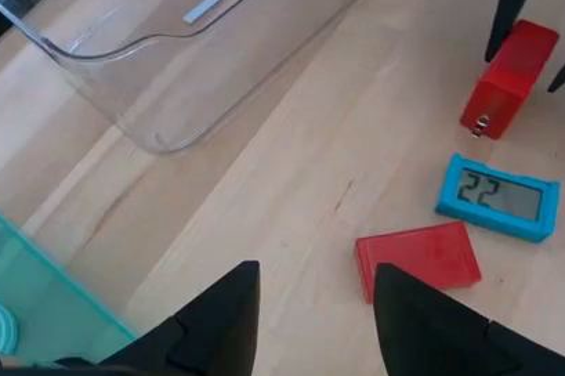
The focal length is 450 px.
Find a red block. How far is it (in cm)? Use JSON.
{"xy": [510, 76], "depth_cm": 25.7}
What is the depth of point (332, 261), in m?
0.265
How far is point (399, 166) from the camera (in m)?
0.288
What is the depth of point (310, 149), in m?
0.299
